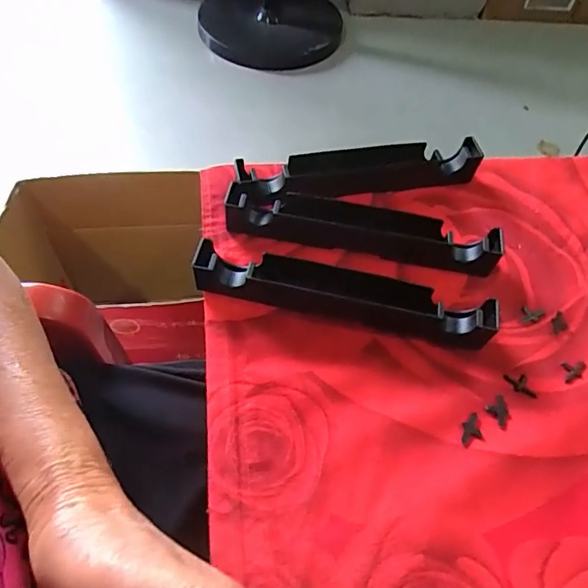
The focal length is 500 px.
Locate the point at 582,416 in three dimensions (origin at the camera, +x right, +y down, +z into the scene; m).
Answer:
(0.179, 0.076, 0.314)

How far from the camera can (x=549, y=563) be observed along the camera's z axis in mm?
270

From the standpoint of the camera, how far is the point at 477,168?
417 millimetres

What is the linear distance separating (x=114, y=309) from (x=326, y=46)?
1163 mm

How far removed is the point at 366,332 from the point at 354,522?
0.119 m

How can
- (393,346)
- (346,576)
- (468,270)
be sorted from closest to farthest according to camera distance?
(346,576) → (393,346) → (468,270)

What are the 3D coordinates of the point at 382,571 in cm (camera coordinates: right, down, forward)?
(4.6, 14.4, 26.2)

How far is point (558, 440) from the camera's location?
304 mm

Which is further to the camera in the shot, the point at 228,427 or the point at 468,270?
the point at 468,270

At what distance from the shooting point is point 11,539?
244mm

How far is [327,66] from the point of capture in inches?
58.63

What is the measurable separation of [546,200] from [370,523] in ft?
1.000

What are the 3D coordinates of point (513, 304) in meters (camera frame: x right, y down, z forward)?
(0.157, 0.007, 0.361)

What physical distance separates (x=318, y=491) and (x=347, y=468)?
0.070ft

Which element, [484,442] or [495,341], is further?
[495,341]

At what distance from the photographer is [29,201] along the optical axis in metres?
0.695

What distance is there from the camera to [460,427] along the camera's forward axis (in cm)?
30.7

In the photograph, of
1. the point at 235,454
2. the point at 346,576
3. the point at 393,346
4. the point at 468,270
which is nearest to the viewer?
the point at 346,576

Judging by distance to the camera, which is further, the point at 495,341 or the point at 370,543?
the point at 495,341

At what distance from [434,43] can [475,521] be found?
4.759 feet

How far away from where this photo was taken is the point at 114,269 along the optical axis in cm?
81.6

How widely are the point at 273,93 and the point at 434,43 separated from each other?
487 mm

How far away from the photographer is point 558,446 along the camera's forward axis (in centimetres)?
30.2
